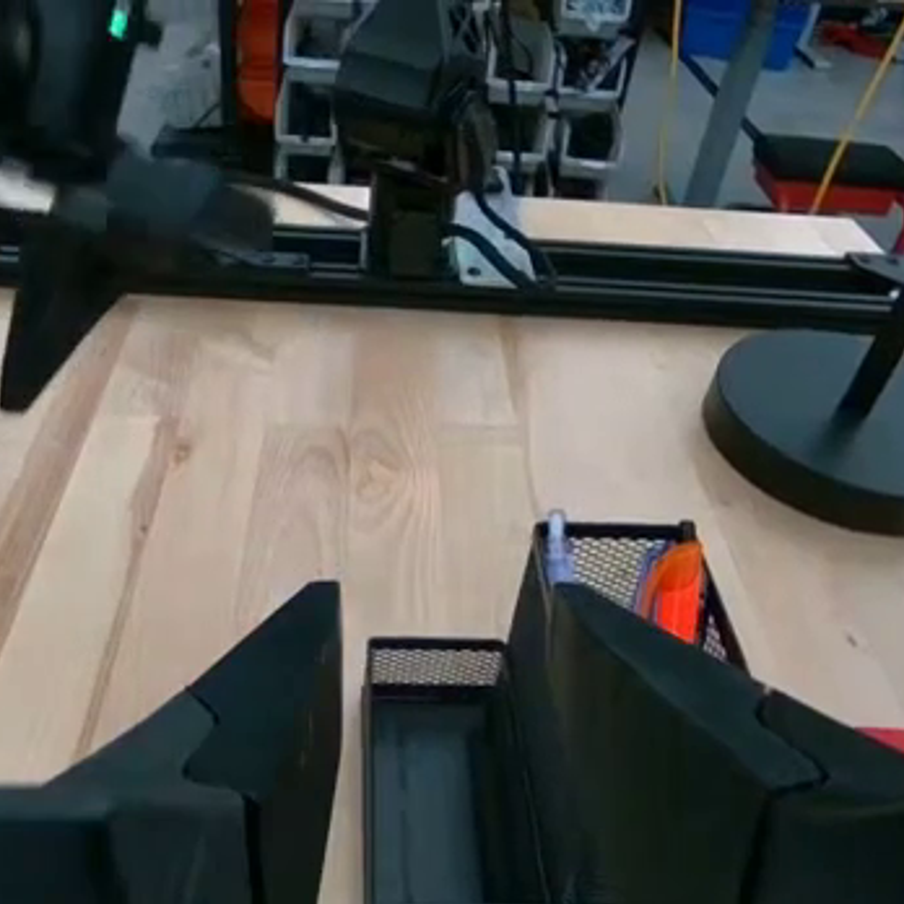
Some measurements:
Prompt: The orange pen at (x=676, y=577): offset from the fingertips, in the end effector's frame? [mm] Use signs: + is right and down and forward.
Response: (+81, +59, +122)

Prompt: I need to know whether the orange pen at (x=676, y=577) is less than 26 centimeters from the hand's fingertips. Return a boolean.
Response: true

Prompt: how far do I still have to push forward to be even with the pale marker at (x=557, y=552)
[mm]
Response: 145

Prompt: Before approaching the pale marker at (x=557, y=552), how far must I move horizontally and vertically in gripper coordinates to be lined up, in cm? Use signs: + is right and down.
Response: (+5.2, +6.2)

